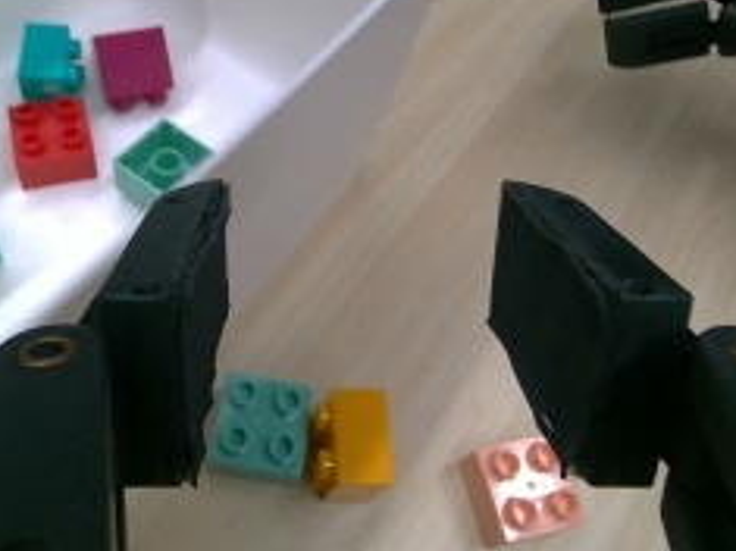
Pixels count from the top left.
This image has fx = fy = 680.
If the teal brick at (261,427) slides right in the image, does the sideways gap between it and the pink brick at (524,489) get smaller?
yes

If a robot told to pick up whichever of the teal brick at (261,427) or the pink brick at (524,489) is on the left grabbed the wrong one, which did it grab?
the pink brick

